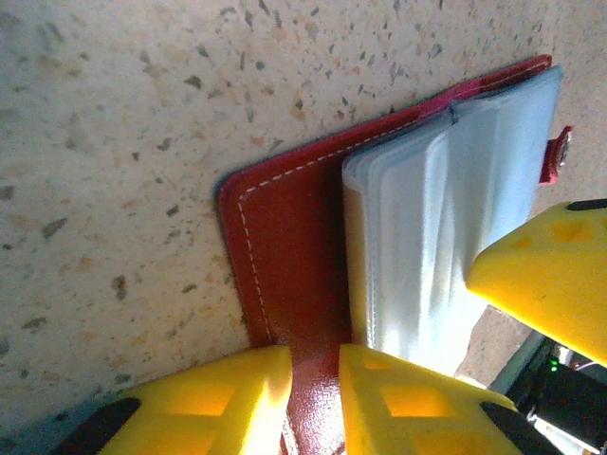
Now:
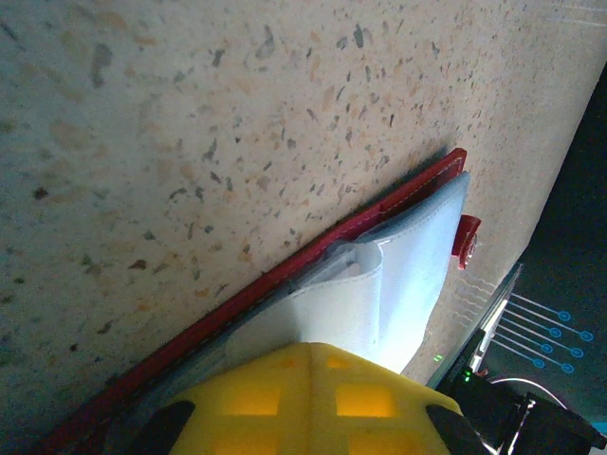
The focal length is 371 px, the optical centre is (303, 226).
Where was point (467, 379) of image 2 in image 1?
[553, 369]
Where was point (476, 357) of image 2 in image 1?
[561, 349]
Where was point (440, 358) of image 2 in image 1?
[519, 338]
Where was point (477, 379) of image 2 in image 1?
[568, 371]
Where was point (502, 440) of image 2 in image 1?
[606, 437]
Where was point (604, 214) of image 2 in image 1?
out of view
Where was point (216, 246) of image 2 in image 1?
[269, 89]
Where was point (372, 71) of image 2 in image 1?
out of view
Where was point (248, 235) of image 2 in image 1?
[299, 88]
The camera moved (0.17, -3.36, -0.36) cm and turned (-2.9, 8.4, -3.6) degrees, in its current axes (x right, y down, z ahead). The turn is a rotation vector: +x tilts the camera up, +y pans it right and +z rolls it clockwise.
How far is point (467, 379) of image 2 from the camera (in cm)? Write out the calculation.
Match in image 1: (553, 369)
Lens distortion: small
Corrected for the turn = (553, 369) rotated by (2.9, -8.4, 3.6) degrees = (469, 350)
Disparity in y = 350 - 379 = -29 px
Pixels from centre = 350 - 226 = 124 px
Depth = (focal length * move down - pixels from centre * move ahead) / disparity = (371 * (-3.36) - 124 * (-0.36)) / (-29) = (-1246.56 - (-44.64)) / (-29) = -1201.92 / (-29) = 41.4 cm
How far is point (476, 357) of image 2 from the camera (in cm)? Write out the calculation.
Match in image 1: (561, 349)
Lens distortion: small
Corrected for the turn = (561, 349) rotated by (2.9, -8.4, 3.6) degrees = (478, 332)
Disparity in y = 332 - 357 = -25 px
Pixels from centre = 332 - 226 = 106 px
Depth = (focal length * move down - pixels from centre * move ahead) / disparity = (371 * (-3.36) - 106 * (-0.36)) / (-25) = (-1246.56 - (-38.16)) / (-25) = -1208.4 / (-25) = 48.3 cm
